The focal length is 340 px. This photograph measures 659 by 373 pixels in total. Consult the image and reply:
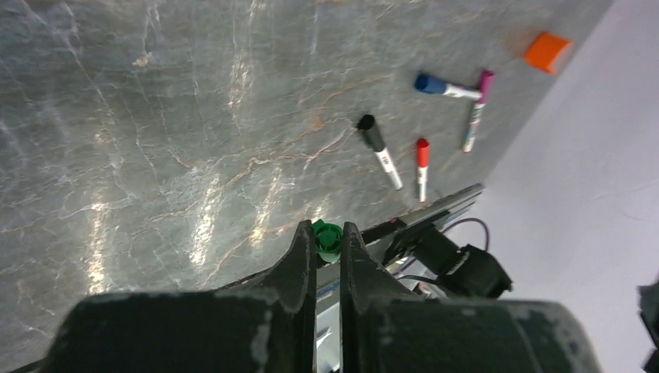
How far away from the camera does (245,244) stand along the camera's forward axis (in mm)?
235

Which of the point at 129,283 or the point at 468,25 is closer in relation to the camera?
the point at 129,283

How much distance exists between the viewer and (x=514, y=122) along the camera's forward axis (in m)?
0.60

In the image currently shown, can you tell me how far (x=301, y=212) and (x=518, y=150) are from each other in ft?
2.08

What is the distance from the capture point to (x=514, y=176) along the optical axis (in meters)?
0.74

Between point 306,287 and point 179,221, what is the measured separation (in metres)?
0.12

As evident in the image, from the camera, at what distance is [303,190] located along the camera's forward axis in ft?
0.81

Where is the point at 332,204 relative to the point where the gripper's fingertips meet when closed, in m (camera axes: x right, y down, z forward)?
(0.000, -0.004, 0.142)

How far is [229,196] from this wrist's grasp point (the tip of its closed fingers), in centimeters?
7.5

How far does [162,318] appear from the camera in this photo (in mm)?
33

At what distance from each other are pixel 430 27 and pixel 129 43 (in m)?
0.19

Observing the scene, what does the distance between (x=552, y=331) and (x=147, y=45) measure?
13.7cm

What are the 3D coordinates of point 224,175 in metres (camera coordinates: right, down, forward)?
(-0.059, -0.007, 0.181)

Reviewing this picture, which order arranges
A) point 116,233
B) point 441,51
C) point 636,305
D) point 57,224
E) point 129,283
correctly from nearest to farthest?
point 57,224 → point 116,233 → point 129,283 → point 441,51 → point 636,305

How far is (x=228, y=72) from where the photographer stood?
145 mm

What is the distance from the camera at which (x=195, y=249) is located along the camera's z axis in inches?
7.94

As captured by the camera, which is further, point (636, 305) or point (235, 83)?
point (636, 305)

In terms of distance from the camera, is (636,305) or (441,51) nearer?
(441,51)

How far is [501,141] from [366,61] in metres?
0.49

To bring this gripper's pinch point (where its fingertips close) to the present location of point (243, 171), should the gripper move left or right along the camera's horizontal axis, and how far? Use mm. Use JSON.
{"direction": "left", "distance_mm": 50}

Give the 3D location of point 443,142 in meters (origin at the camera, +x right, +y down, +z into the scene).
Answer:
(0.127, -0.053, 0.394)

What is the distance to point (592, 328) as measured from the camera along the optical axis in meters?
0.70

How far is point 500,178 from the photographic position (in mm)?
762

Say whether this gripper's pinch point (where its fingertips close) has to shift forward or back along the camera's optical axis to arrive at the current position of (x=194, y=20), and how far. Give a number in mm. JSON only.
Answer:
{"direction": "back", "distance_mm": 27}

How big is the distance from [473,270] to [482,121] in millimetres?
218

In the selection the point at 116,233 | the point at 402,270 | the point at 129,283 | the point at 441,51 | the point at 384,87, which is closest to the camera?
the point at 116,233

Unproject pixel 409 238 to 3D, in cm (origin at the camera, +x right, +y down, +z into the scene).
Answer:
(11.6, 7.8, 52.6)
